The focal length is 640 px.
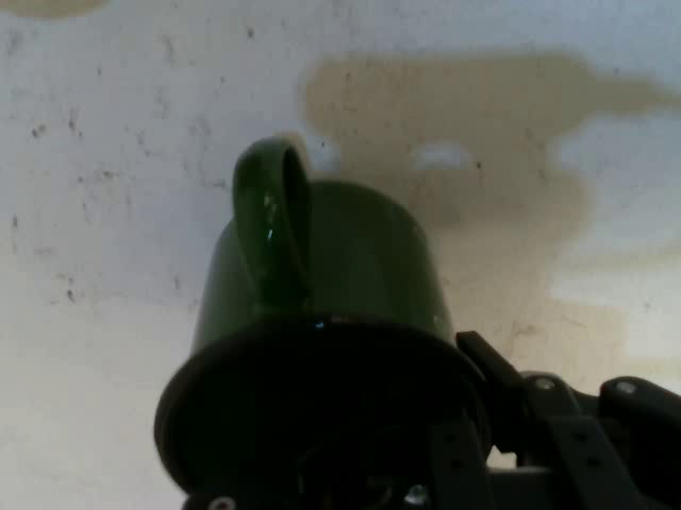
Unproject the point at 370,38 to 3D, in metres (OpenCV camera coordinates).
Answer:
(0.010, -0.070, 0.209)

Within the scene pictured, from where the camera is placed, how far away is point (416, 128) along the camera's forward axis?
216mm

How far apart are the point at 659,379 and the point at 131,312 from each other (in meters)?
0.203

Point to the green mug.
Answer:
(341, 287)

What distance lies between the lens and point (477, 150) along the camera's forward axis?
0.215 m

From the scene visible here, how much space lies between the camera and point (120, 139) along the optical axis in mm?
237

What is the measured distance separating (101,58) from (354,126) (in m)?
0.092

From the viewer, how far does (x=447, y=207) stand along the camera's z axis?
0.733 feet

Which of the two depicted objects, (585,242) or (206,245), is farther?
(206,245)

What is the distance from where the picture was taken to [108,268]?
25.8 cm

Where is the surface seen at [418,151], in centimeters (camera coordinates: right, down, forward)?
(2.6, -3.5, 21.8)

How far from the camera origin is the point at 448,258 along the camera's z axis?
230 millimetres

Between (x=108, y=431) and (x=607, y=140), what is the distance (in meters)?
0.235

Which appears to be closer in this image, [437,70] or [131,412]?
[437,70]

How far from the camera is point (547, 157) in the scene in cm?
21.2

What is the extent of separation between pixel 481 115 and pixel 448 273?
0.057 meters

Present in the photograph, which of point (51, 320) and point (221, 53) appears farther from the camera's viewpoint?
point (51, 320)

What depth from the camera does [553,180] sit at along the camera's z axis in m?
0.214
